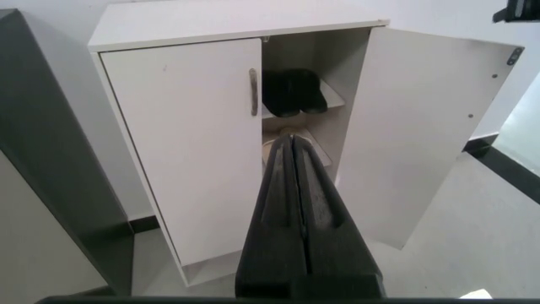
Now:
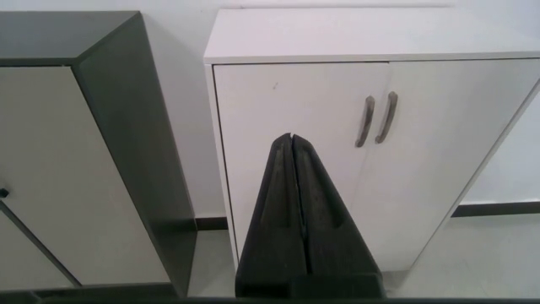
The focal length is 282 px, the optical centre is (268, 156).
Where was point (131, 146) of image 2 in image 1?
[31, 147]
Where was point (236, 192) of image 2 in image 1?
[152, 176]
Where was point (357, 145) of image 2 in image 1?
[252, 114]
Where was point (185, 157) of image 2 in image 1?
[104, 159]
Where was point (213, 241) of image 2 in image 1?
[150, 242]
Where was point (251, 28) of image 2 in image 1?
[138, 19]
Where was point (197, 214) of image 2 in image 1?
[130, 216]
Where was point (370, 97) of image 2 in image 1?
[252, 70]
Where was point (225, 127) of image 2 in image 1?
[125, 112]
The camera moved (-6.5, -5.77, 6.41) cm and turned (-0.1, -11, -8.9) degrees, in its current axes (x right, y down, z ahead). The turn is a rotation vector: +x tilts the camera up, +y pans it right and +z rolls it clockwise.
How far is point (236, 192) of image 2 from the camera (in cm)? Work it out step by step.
Match in image 1: (152, 176)
Lens distortion: small
Without the rotation = (152, 176) rotated by (0.1, 11, 8.9) degrees = (210, 161)
Shift in y = 161 - 192 = -31 px
Pixels from centre = 161 - 156 = 5 px
Depth = (focal length · move down - pixels from centre · move ahead) / shift = (282 · (-5.77) - 5 · 6.41) / (-31) = (-1627.14 - 32.05) / (-31) = -1659.19 / (-31) = 53.5 cm
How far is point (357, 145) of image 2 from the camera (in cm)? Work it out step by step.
Match in image 1: (252, 114)
Lens distortion: small
Without the rotation = (252, 114) rotated by (0.1, 11, 8.9) degrees = (313, 115)
Shift in x = 313 - 357 = -44 px
Pixels from centre = 313 - 268 = 45 px
Depth = (focal length · move right - pixels from centre · move ahead) / shift = (282 · (-6.5) - 45 · 6.41) / (-44) = (-1833 - 288.45) / (-44) = -2121.45 / (-44) = 48.2 cm
